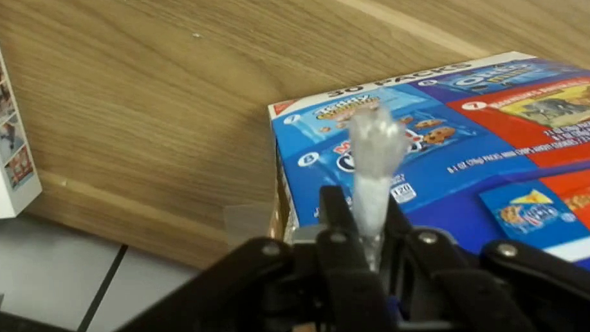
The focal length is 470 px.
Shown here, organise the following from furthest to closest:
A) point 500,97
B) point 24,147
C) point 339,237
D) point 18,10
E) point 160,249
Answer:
point 160,249 > point 24,147 > point 18,10 > point 500,97 > point 339,237

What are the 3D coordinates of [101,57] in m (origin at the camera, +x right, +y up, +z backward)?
(-0.180, 0.101, -0.429)

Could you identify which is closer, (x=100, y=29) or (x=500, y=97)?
(x=500, y=97)

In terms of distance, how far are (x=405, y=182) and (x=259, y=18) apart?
0.261 m

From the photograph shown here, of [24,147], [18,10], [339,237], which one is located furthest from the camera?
[24,147]

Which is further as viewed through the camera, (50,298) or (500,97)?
(50,298)

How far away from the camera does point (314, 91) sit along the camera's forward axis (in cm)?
45.7

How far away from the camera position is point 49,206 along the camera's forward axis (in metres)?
0.485

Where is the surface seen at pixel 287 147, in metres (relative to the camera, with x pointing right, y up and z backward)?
(-0.005, 0.013, -0.313)

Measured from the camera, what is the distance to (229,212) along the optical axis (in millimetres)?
502

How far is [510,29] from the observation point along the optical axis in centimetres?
44.5

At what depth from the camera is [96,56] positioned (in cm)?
42.8

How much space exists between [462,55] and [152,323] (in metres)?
0.426

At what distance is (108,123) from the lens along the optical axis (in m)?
0.455

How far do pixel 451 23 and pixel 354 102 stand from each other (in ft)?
0.454

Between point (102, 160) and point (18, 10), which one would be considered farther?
point (102, 160)

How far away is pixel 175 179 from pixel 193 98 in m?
0.090

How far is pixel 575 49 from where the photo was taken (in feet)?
1.496

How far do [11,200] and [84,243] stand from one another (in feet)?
0.352

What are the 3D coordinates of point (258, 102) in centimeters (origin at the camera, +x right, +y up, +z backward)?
(-3.6, 6.2, -45.7)

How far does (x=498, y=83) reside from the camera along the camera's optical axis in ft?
1.166

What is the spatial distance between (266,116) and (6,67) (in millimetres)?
246

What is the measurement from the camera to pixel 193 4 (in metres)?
0.417
